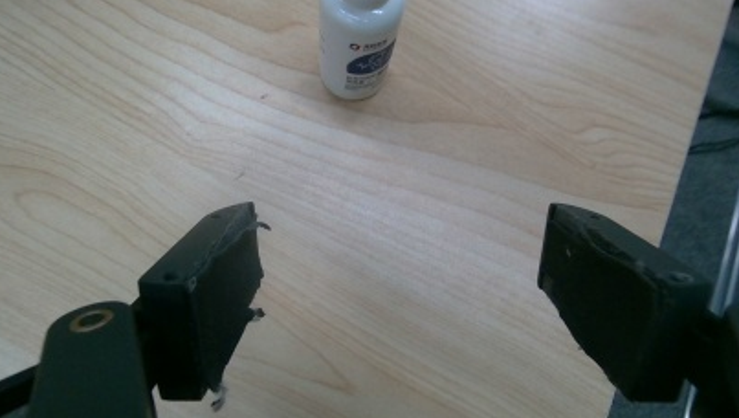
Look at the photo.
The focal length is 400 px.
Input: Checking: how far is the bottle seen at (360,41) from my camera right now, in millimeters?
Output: Around 142 millimeters.
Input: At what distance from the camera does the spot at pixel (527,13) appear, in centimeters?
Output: Approximately 20.5 centimeters.
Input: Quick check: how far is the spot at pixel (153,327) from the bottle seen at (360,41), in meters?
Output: 0.115 meters or so.
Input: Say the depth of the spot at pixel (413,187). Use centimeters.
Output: Approximately 17.6 centimeters.
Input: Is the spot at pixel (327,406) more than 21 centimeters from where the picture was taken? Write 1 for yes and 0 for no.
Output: 0
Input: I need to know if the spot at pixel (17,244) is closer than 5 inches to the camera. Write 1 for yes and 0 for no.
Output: 0
